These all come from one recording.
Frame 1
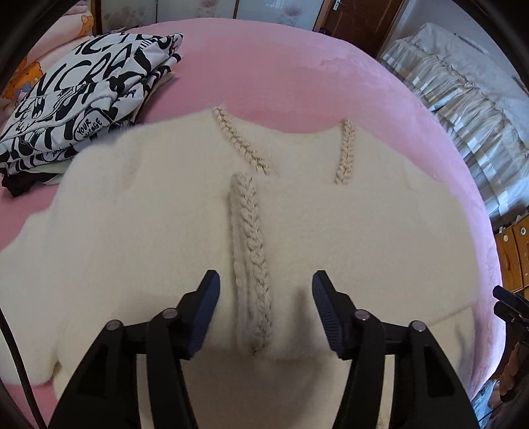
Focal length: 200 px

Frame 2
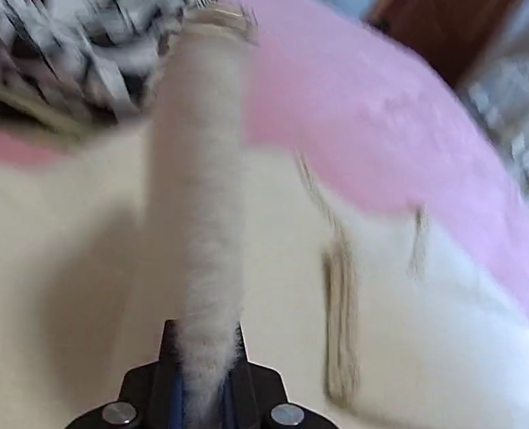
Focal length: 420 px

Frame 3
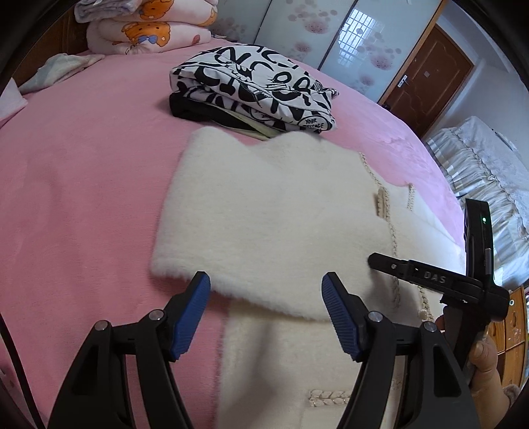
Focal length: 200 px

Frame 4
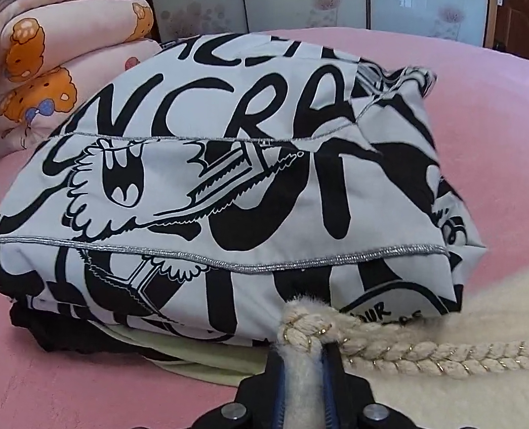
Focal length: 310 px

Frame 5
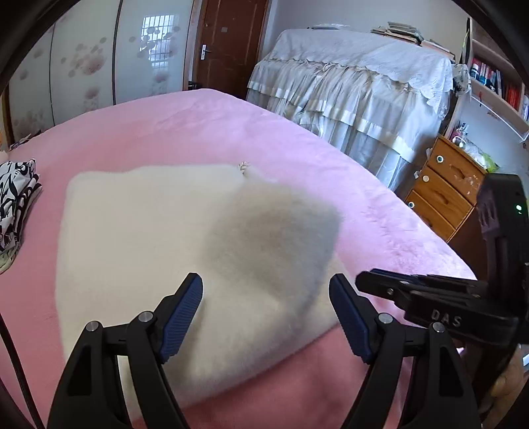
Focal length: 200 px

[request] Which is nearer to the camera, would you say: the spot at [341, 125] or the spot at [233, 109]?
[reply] spot at [233, 109]
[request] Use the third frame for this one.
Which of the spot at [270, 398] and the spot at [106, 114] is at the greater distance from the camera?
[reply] spot at [106, 114]
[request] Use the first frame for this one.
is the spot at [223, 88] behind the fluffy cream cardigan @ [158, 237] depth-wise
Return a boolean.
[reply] true
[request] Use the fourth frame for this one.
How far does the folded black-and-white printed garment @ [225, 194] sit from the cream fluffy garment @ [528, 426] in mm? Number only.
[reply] 176
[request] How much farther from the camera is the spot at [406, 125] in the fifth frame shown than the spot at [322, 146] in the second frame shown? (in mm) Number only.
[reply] 220
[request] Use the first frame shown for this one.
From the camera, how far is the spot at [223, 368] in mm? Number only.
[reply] 108
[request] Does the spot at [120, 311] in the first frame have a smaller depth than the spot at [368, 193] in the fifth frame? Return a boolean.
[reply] true
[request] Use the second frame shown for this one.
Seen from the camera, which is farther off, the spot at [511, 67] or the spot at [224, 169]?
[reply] spot at [511, 67]
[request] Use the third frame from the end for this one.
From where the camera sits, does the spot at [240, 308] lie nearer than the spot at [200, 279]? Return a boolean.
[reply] false
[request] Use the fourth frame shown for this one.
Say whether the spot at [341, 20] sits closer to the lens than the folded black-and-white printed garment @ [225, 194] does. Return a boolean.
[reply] false
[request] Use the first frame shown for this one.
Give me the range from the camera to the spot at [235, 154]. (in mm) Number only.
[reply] 184
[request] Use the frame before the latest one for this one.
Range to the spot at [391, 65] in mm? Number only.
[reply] 537
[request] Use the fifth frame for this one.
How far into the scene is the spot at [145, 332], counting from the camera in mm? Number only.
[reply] 63
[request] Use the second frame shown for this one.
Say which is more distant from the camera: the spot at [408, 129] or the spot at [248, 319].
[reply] spot at [408, 129]
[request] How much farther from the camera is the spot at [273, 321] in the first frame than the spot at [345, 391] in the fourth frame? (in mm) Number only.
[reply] 49
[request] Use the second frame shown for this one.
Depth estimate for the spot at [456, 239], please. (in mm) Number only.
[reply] 489
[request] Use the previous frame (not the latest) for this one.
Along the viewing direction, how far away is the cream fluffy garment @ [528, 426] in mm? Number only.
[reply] 73
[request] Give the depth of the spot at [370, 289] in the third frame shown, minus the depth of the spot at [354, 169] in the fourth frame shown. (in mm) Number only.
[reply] 64
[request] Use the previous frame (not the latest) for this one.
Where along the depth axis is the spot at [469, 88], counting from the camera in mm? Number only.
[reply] 435
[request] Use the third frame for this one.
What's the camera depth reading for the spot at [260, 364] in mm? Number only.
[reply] 130
